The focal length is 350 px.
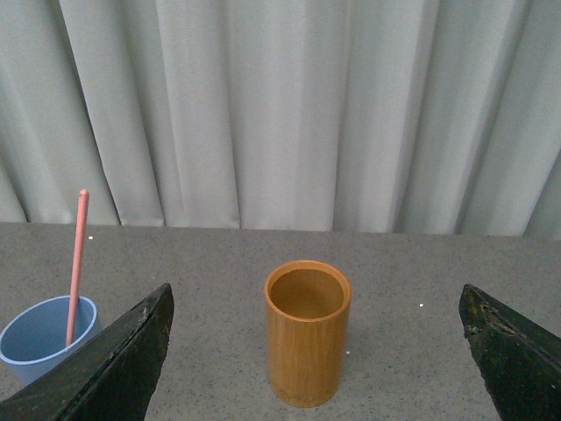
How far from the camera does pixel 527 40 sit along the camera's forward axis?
50.6cm

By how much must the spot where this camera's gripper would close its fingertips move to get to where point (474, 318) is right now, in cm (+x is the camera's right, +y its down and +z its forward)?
(4.4, 0.5, -0.8)

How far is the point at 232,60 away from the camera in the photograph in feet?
1.70

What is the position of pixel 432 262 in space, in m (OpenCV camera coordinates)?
(0.243, 0.077, 0.558)

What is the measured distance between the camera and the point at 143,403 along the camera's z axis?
8.3 cm

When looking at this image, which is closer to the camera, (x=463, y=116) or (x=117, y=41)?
(x=117, y=41)

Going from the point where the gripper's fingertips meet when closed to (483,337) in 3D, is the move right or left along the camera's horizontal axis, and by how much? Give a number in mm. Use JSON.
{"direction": "right", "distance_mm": 44}

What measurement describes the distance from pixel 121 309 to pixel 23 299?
149 millimetres

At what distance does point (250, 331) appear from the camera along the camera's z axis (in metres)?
0.44

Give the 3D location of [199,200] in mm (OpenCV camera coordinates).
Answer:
(-143, -25, 610)

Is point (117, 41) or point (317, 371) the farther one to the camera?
point (117, 41)

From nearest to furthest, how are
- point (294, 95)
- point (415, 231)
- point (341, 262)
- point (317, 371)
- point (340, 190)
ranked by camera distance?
point (317, 371) < point (294, 95) < point (341, 262) < point (340, 190) < point (415, 231)

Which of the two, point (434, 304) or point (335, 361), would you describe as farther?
point (434, 304)

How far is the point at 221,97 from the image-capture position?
0.52 m

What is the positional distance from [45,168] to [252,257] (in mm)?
400

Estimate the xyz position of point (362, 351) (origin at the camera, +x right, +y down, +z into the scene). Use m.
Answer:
(0.097, 0.162, 0.414)

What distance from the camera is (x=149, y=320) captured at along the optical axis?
0.08 meters

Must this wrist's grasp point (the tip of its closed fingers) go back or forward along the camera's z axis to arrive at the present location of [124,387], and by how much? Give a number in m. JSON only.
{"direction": "back", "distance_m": 0.025}

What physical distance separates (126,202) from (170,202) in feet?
0.24

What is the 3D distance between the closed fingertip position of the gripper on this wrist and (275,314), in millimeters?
212

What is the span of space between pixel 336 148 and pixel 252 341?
322 millimetres

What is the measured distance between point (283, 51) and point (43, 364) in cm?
45.8

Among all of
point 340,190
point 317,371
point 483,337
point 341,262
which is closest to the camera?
point 483,337

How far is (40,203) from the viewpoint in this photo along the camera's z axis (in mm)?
657

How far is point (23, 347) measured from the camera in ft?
1.06

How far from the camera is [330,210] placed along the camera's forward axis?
24.71 inches

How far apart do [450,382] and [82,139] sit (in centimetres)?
61.9
